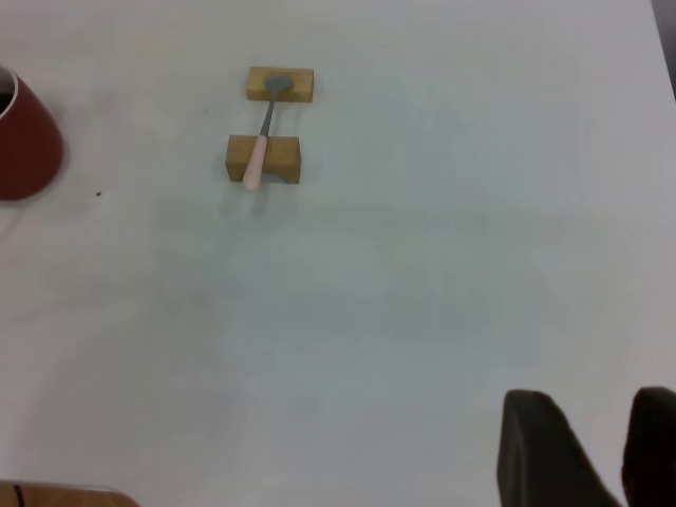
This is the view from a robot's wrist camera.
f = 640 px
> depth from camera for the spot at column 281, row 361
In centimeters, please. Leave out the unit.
48.3
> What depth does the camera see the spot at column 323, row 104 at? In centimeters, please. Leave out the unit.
59.9
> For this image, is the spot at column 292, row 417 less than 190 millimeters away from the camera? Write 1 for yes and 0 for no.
0
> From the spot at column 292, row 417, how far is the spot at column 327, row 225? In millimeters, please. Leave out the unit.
163
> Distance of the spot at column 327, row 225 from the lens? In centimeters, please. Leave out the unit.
53.9
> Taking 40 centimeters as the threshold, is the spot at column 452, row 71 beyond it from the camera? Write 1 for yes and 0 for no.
1
